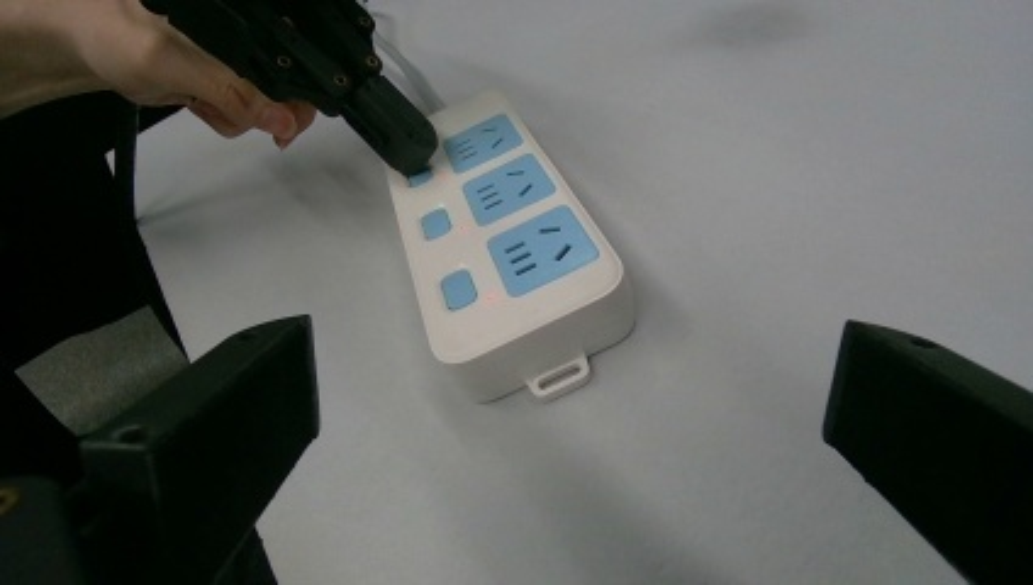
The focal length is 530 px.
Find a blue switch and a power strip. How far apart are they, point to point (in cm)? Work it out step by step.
Blue switch: at (456, 283), depth ~ 19.1 cm
Power strip: at (522, 283), depth ~ 18.1 cm
Difference in the image plane ~ 2.3 cm
Depth difference = 19.1 - 18.1 = 1.0 cm
Straight-line distance = sqrt(difference in the image plane**2 + depth difference**2) = sqrt(2.3**2 + 1.0**2) = 2.5 cm
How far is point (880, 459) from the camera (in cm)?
8.1
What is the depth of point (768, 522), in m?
0.139
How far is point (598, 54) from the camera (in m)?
0.326
